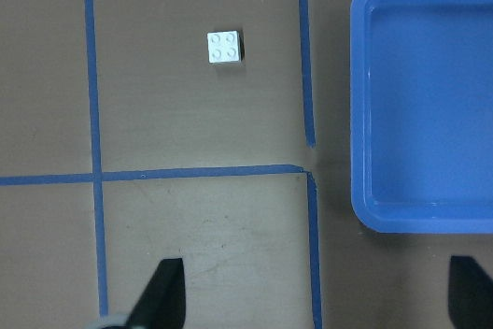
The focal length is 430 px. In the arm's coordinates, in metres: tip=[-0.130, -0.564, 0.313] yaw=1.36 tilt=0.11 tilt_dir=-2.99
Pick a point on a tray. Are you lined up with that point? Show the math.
Tray: pixel (466, 60)
Where the gripper would land: (307, 155)
Offset right in the picture ≈ 0.173 m
Offset up in the picture ≈ 0.104 m
Picture right, in the arm's axes = (cos(yaw), sin(yaw)) = (cos(1.36), sin(1.36)) = (0.209, 0.978)
Picture up, in the arm's axes = (-sin(yaw), cos(yaw)) = (-0.978, 0.209)
Move = offset right * picture right + offset up * picture up = 0.173 * (0.209, 0.978) + 0.104 * (-0.978, 0.209) = (-0.066, 0.191) m
Target = tip + move = (-0.130, -0.564) + (-0.066, 0.191) = (-0.196, -0.373) m
Distance to move = sqrt((-0.066)^2 + 0.191^2) = 0.202 m
Lined up (within 0.02 m)? 0.202 >= 0.02, so no
